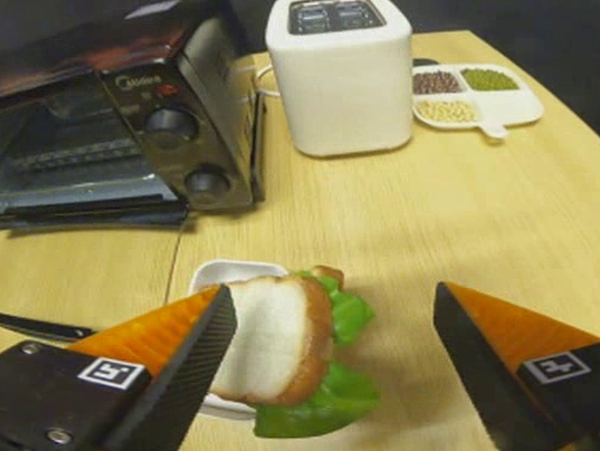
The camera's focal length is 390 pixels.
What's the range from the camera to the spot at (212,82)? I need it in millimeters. About 261 mm.
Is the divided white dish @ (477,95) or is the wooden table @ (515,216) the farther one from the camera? Looks like the divided white dish.
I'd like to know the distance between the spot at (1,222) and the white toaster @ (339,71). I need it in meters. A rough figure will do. About 0.42 m, straight-line.
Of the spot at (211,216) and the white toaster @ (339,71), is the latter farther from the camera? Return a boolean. false
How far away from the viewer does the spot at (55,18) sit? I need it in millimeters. That's 592 mm.
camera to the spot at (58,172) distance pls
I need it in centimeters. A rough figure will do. Somewhere near 41 cm.
